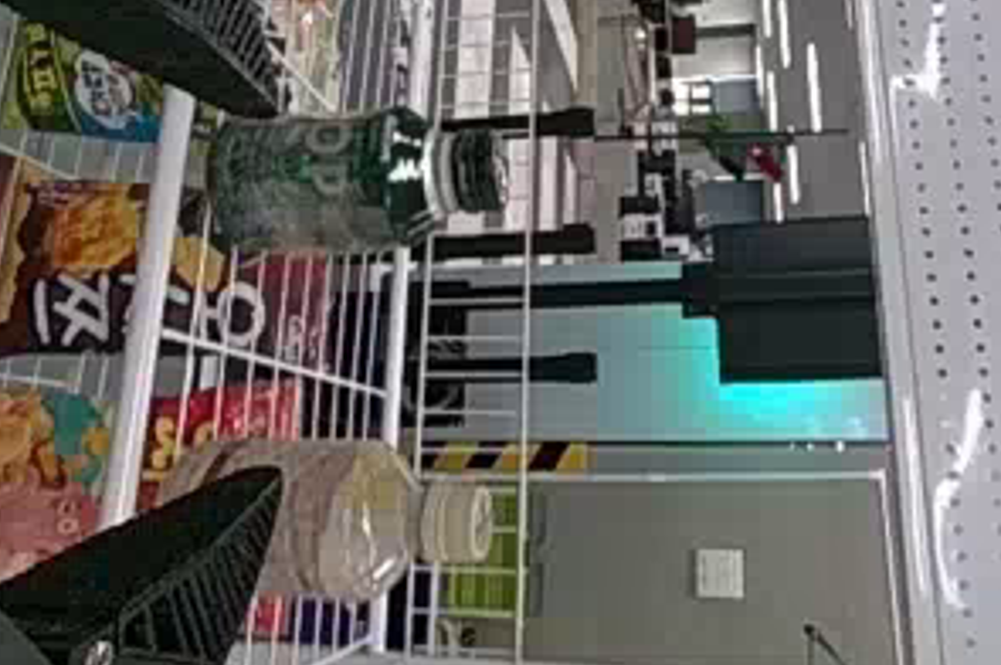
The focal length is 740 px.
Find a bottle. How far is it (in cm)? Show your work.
Pixel: (364, 520)
Opposite edges: (323, 594), (328, 442)
Apparent span = sqrt((328 - 323)^2 + (594 - 442)^2) = 152 px
Real span ≈ 5.8 cm
Depth = focal length * real span / apparent span = 740 * 5.8 / 152 = 28.2 cm
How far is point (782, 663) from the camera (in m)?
1.907
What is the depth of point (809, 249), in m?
1.470
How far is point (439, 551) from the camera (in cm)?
28.7
